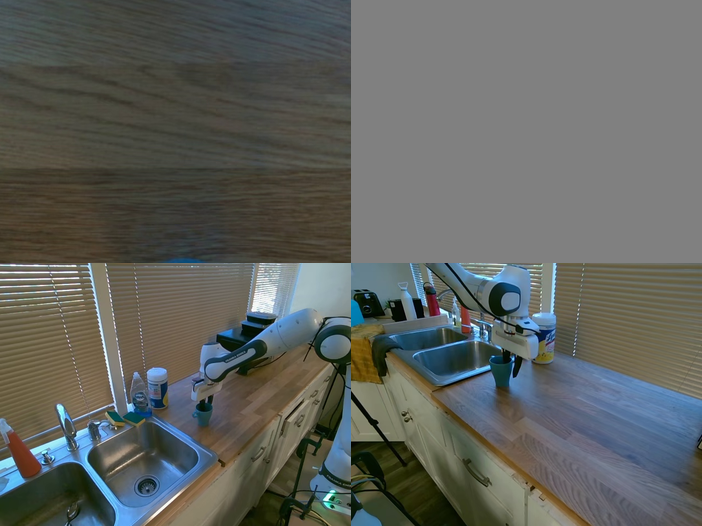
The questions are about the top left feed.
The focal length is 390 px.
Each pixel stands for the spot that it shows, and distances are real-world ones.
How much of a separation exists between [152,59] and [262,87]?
0.054m

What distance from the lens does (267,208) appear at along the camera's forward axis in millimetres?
181

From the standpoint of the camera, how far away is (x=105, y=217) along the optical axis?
0.187 m

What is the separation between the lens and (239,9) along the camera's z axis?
7.21 inches

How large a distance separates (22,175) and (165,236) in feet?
0.246

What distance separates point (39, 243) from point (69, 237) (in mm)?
15

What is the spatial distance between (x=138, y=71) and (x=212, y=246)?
9.0 centimetres

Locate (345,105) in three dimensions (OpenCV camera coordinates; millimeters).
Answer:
(78, -12, 179)

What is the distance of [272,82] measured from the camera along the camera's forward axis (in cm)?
18.2

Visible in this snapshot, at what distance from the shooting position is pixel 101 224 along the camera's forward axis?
0.187 metres

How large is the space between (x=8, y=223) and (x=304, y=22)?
170mm

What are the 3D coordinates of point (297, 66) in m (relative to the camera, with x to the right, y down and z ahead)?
(0.057, -0.030, 0.180)

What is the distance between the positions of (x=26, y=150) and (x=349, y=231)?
0.157 meters

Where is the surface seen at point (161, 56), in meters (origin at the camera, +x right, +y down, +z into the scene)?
(-0.007, -0.036, 0.186)

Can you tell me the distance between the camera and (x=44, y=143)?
19.0 centimetres

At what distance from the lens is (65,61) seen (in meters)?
0.189

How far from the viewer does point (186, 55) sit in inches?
7.28

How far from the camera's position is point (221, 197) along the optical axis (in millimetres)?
183
